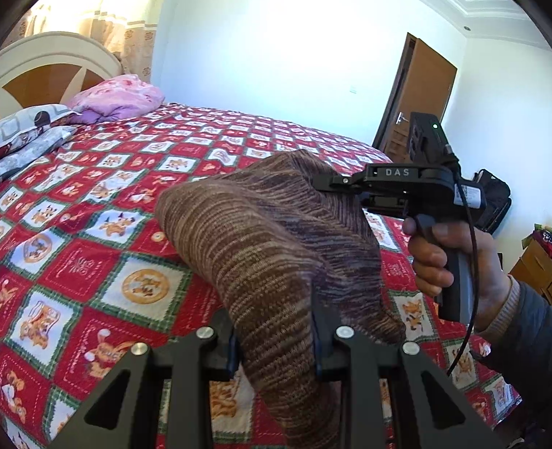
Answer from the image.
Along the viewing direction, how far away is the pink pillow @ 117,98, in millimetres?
741 mm
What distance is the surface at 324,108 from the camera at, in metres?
2.108 m
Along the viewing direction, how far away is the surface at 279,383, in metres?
0.075 m
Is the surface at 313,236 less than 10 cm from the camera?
no
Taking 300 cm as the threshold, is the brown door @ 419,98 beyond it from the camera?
no
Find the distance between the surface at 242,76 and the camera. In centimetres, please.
187.3 cm
